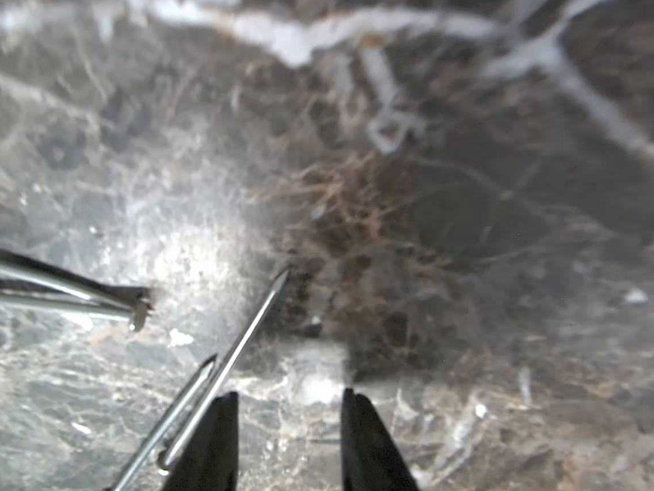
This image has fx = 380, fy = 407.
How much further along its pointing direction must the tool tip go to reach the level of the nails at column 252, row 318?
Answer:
Still 0.5 in.
